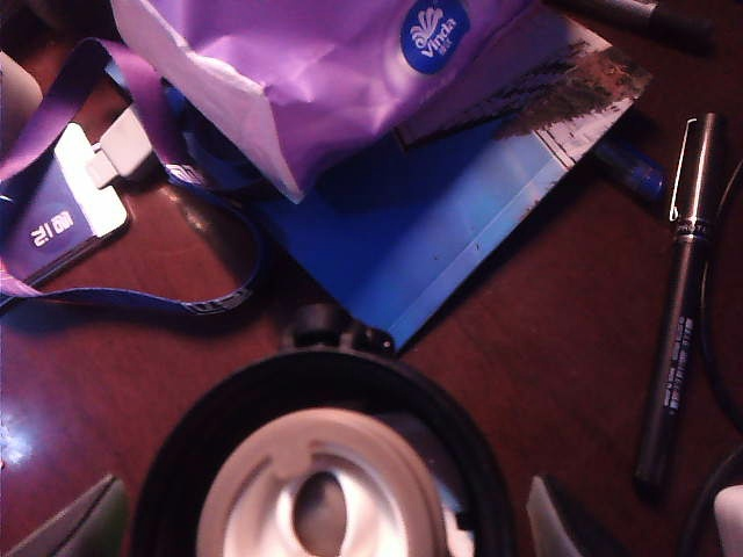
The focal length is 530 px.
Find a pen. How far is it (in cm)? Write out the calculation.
Position in the image: (698, 188)
Edge pixels: (644, 494), (710, 114)
Apparent size = √((710 - 644)² + (494 - 114)²) = 386 px
True size ≈ 14.1 cm
Depth = focal length × true size / apparent size = 530 × 14.1 / 386 = 19.4 cm
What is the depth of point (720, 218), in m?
0.195
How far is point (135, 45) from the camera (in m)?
0.188
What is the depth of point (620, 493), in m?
0.175
